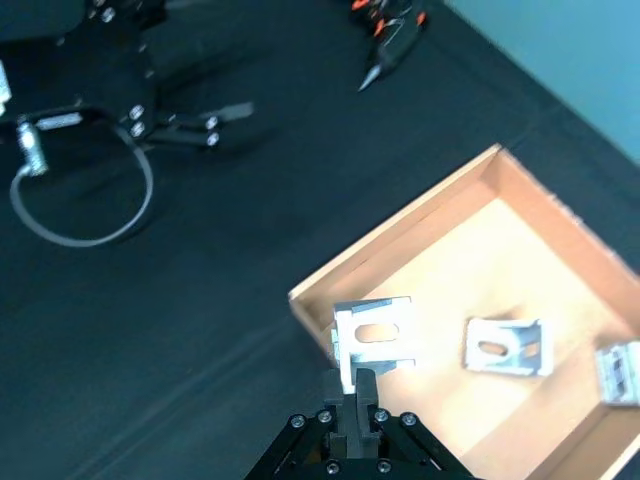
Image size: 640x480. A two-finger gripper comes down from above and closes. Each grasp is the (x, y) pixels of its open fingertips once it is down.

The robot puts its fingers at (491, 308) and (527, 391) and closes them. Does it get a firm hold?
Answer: Yes

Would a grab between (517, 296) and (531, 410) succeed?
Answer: Yes

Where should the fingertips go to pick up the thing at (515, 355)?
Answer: [[505, 391], [510, 309]]

